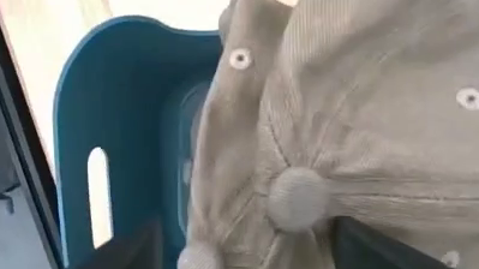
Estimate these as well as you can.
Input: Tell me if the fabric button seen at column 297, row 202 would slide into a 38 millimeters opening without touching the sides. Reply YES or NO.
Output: YES
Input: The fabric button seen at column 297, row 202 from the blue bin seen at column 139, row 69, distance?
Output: about 151 millimeters
